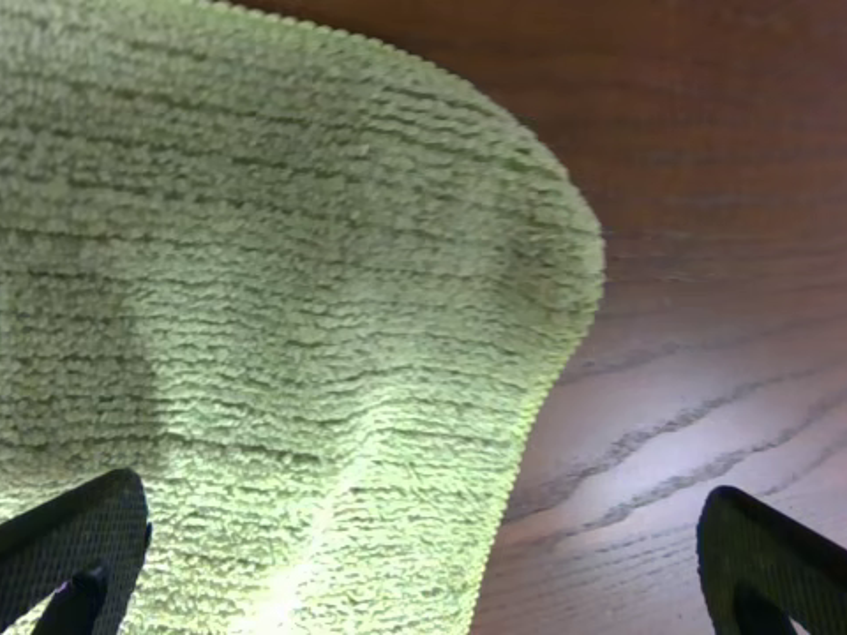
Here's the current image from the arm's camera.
1. How much approach distance remains between the fingertips and the green cloth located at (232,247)? No need to be exact.
30 mm
2. vertical distance from gripper axis to the green cloth (end-effector frame)? No need to be exact.
Up 38 mm
3. For alignment with the green cloth, is a rightward move of the end effector required? (yes/no)
No
